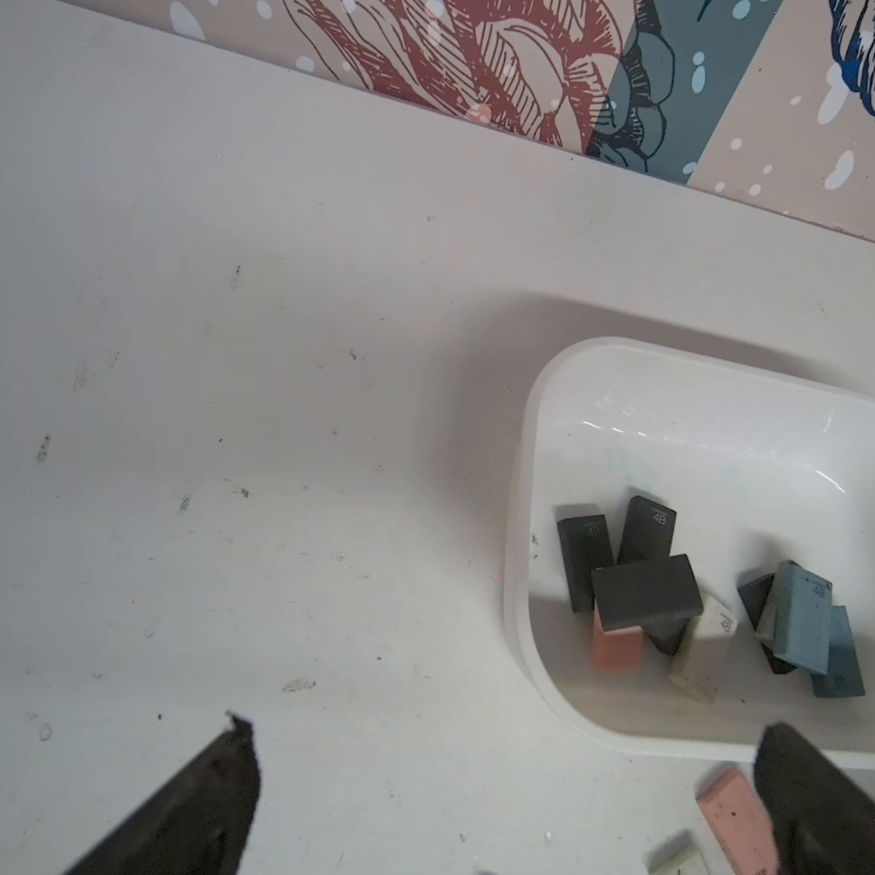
**Question:** Counting items across the picture from one side, which side, left or right, should you count from for the pink eraser seen at (732, 808) to be counted after the dark eraser seen at (583, 530)?
**Answer:** Left.

**Question:** Would the claim 'the pink eraser seen at (732, 808) sits to the left of the dark eraser seen at (583, 530) from the camera's view' be a mistake?
**Answer:** Yes.

**Question:** With the camera turning rightward, would whatever is at the centre of the current view leave the shot earlier or later than the white eraser seen at (701, 656)?
**Answer:** Earlier.

